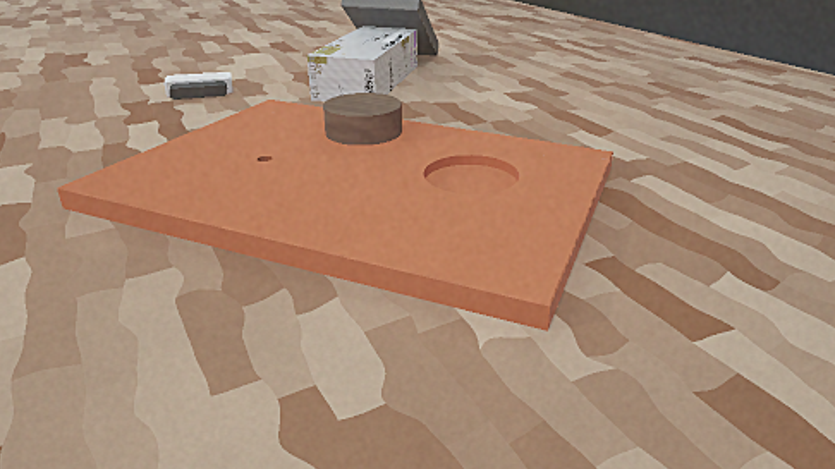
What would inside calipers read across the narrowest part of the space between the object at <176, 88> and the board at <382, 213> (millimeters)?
About 46 mm
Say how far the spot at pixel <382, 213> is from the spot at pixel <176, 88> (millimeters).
About 216 mm
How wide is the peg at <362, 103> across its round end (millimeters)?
About 39 mm
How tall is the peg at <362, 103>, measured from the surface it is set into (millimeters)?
About 15 mm
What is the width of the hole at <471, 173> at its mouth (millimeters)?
About 42 mm
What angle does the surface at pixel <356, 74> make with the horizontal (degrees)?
About 90°
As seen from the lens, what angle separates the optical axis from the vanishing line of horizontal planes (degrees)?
About 30°
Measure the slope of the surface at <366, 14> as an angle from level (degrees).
About 38°
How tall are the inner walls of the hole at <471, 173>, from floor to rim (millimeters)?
About 5 mm
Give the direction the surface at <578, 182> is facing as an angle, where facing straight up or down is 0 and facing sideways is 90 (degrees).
About 0°
